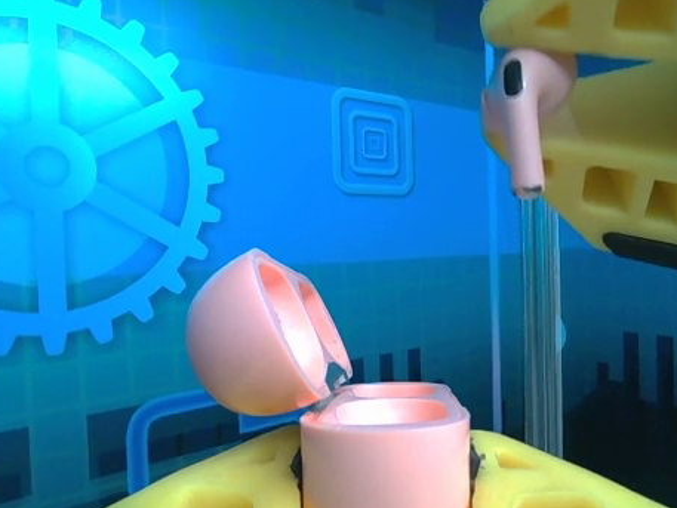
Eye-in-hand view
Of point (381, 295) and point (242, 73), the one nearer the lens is point (242, 73).
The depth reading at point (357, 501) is 6 cm.
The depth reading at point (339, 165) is 62 cm.
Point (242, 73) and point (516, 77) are 50 cm apart.
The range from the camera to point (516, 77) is 10 cm.
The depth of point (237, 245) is 55 cm.
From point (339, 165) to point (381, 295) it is 15 cm.
